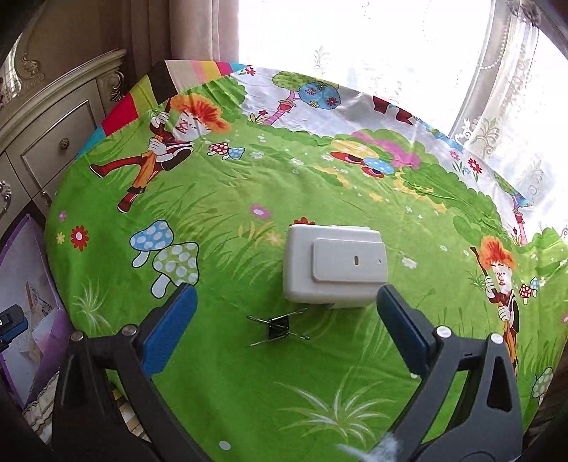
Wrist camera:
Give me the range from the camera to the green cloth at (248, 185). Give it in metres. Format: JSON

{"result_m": 0.276}

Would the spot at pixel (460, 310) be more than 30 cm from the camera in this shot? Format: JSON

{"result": false}

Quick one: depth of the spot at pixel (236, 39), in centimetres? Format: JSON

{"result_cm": 39.1}

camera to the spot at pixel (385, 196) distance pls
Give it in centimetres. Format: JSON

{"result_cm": 29.3}

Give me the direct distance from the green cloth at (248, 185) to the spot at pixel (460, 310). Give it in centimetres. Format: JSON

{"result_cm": 31.3}

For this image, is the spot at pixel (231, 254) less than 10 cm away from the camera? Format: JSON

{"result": false}

